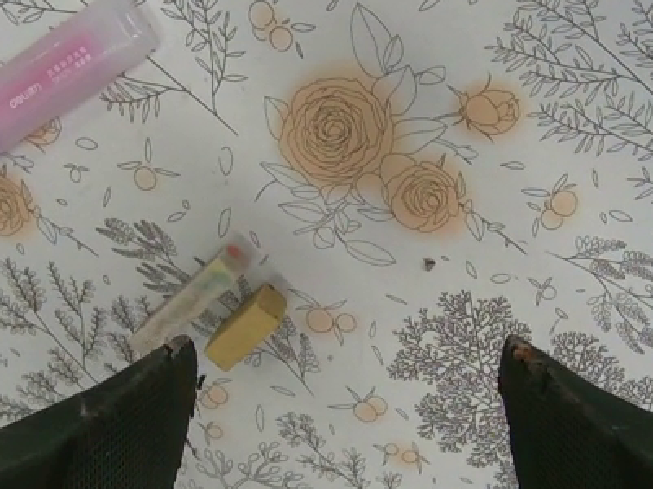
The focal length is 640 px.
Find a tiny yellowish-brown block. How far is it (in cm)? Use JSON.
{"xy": [259, 315], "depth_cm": 24.3}
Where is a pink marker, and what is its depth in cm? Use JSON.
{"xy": [111, 38], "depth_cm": 22.0}
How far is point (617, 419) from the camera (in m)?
0.095
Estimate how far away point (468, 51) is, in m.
0.223
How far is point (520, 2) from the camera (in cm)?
21.6
